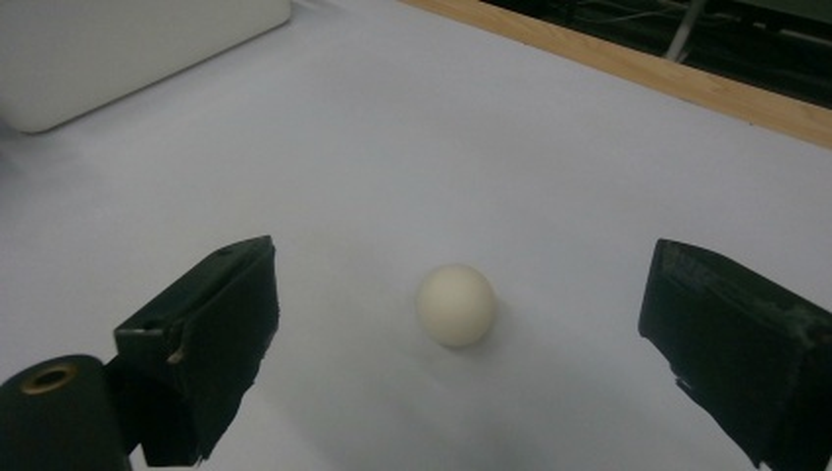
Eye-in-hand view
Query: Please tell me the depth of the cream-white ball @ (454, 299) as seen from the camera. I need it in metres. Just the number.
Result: 0.197
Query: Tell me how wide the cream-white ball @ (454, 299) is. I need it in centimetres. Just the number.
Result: 3.8
